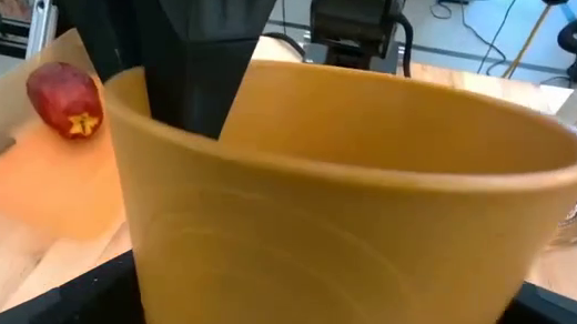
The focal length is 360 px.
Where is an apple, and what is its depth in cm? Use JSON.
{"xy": [62, 90], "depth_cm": 37.5}
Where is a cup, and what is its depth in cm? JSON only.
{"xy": [341, 230], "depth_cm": 4.5}
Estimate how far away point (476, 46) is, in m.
2.321
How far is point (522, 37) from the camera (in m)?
2.361
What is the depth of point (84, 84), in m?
0.388
